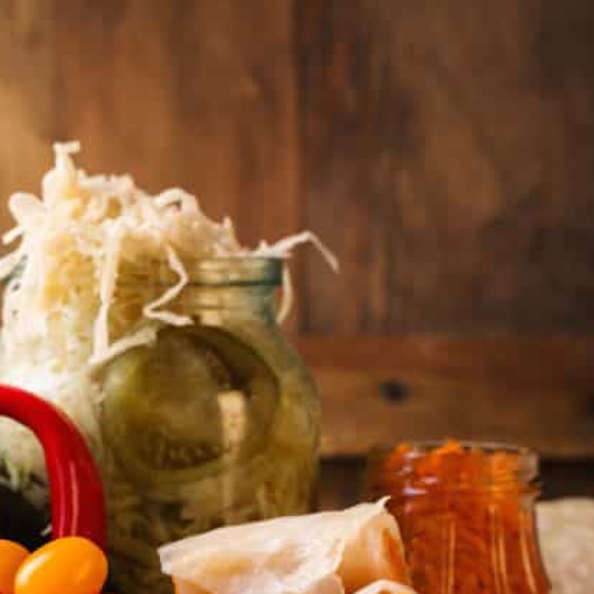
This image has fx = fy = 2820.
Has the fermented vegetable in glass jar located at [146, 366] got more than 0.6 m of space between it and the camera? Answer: Yes
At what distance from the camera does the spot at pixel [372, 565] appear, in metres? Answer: Somewhere near 1.042 m.
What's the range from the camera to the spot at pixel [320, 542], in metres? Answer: 1.043 m or so.
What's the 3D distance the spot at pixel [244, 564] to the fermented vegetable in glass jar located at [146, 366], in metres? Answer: About 0.126 m, straight-line.
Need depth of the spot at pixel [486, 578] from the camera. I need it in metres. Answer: Roughly 1.147 m.
